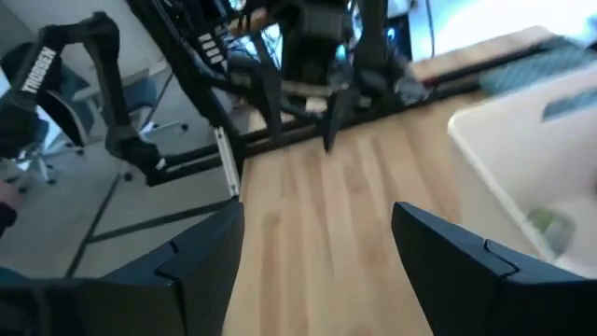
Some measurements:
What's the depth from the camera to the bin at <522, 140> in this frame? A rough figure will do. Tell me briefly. About 338 mm.
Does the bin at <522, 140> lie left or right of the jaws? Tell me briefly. Right, judging by the image.
